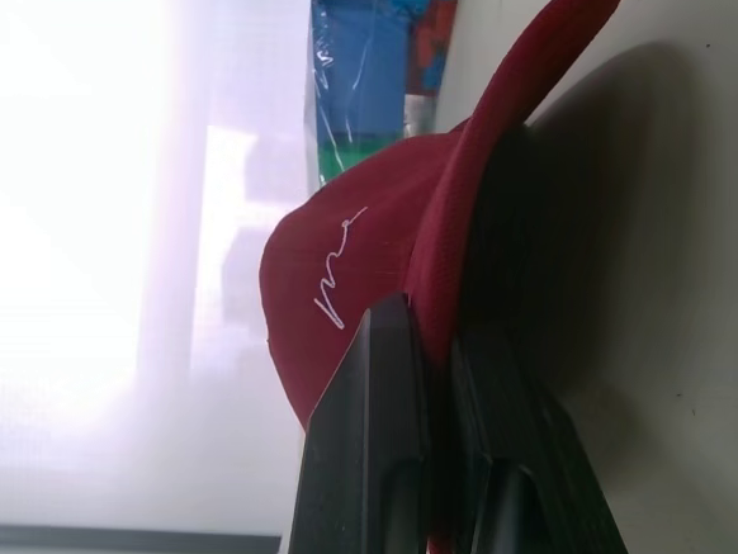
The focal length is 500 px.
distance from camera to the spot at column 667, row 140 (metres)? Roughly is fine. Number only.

0.10

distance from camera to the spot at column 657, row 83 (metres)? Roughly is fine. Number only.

0.10

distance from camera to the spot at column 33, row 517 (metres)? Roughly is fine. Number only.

0.88

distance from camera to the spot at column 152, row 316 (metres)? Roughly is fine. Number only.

0.80

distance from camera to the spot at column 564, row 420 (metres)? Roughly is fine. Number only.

0.06

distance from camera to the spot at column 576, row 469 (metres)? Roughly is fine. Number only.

0.06

